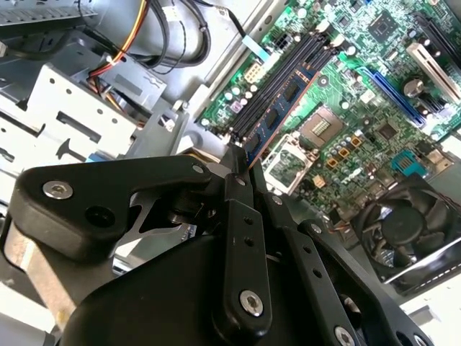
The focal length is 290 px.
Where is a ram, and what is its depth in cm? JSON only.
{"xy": [282, 104], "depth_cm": 14.0}
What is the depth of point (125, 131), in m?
0.183
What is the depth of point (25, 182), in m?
0.068
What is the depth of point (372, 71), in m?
0.300
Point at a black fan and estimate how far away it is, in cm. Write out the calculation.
Location: (407, 224)
Endpoints: (365, 249), (445, 200)
Apparent size = √((445 − 365)² + (249 − 200)²) = 94 px
Real size ≈ 9.0 cm
Distance = focal length × real size ÷ apparent size = 290 × 9.0 ÷ 94 = 27.8 cm
